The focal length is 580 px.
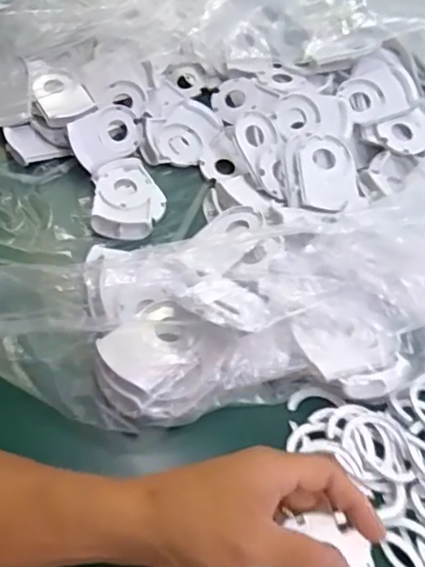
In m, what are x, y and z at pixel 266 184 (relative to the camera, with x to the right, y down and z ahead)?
(0.054, -0.103, 0.596)

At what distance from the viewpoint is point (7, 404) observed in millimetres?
436

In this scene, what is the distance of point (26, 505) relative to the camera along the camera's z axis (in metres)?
0.340

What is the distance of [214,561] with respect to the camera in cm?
34.5

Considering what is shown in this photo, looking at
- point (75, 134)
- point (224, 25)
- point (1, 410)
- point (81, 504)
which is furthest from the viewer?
point (224, 25)

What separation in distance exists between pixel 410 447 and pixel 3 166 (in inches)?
17.39

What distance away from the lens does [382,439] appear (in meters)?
0.469

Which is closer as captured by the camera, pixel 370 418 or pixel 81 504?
pixel 81 504

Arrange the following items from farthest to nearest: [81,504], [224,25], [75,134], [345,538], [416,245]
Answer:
[224,25], [75,134], [416,245], [345,538], [81,504]

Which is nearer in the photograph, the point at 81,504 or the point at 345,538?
the point at 81,504

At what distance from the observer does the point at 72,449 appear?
0.434 metres

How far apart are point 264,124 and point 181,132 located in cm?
9.2

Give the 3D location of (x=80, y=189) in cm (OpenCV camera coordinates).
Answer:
(-13.7, -9.7, 57.8)

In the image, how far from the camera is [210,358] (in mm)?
446

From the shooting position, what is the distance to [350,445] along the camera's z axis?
1.505 ft

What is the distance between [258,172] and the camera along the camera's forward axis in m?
0.589

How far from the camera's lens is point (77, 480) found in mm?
354

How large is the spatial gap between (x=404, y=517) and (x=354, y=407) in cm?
7.5

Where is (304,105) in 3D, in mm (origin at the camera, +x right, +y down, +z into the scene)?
(99, -196, 630)

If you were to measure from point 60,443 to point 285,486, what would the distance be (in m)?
0.166

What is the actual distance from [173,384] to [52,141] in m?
0.320

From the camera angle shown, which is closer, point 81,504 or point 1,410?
point 81,504

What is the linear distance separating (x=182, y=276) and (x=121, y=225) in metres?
0.090
